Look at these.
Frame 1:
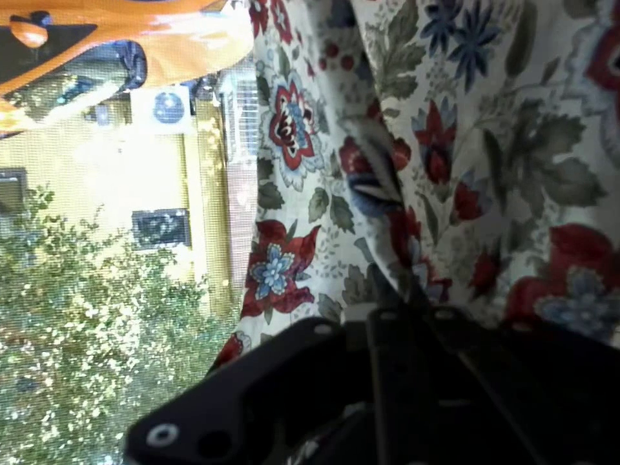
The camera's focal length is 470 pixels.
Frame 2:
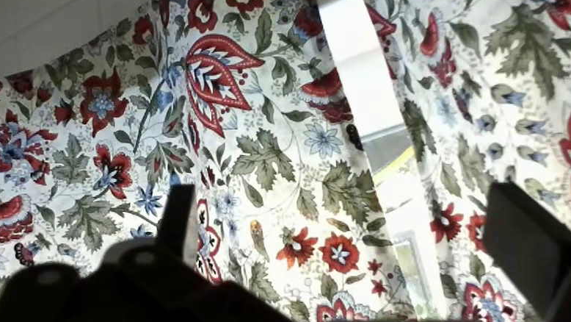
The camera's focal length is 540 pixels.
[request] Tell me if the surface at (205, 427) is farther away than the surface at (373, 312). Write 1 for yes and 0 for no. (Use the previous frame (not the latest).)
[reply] 0
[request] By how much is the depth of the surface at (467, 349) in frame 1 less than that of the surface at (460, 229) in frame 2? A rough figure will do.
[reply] 17 cm
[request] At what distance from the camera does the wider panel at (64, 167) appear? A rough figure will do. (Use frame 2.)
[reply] about 37 cm
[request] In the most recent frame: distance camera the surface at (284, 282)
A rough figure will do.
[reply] about 28 cm
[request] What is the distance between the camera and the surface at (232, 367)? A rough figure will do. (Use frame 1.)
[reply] about 11 cm
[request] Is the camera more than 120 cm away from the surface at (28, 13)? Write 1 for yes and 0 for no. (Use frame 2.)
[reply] 0
